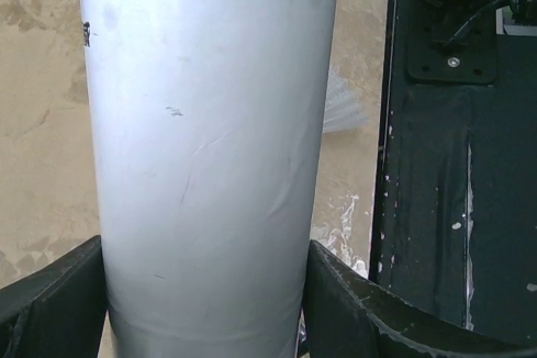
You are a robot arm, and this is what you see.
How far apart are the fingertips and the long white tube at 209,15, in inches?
3.4 inches
